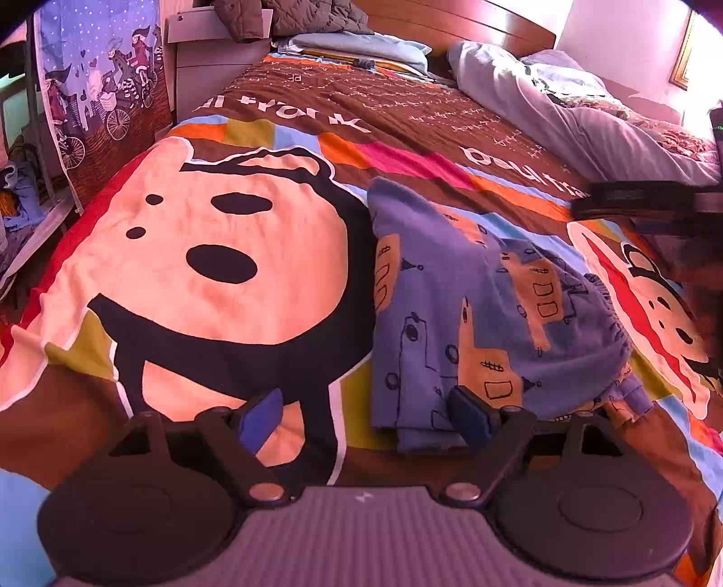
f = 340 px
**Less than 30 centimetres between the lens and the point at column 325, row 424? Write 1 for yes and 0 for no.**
1

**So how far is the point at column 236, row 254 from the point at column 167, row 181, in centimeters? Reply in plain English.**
They're about 11.1 centimetres apart.

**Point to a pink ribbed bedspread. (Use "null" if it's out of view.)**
null

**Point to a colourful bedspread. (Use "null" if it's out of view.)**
column 217, row 253

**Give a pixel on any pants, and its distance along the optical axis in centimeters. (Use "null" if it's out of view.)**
column 475, row 307, 18.5 centimetres

